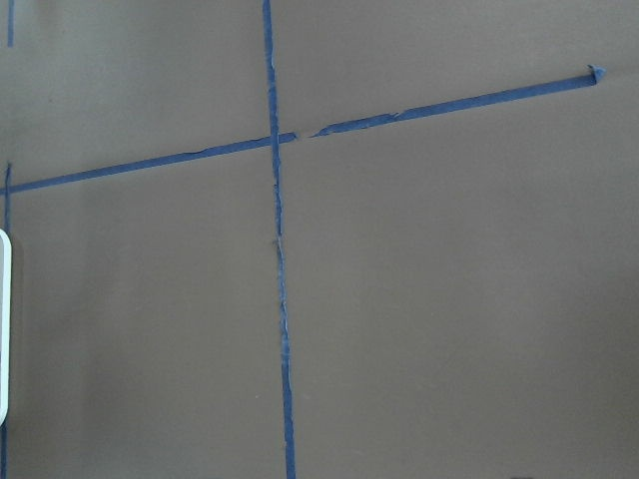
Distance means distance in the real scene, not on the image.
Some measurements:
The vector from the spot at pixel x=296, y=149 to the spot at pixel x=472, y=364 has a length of 27.1 centimetres.
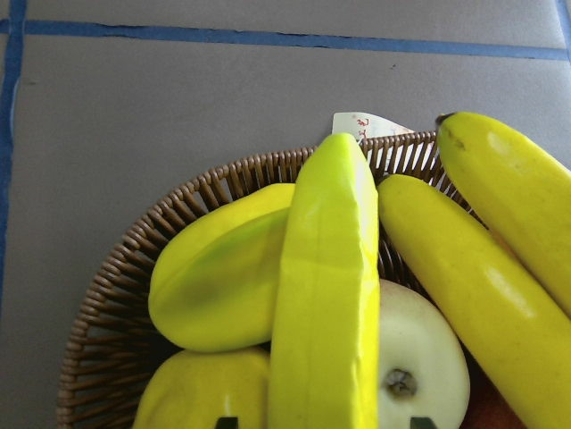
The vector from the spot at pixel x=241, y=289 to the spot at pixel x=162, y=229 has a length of 5.9 centimetres.
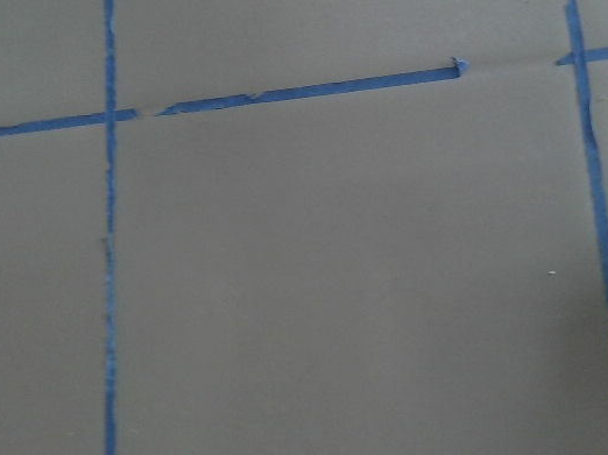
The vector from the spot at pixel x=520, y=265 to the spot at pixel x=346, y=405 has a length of 17.1 centimetres.
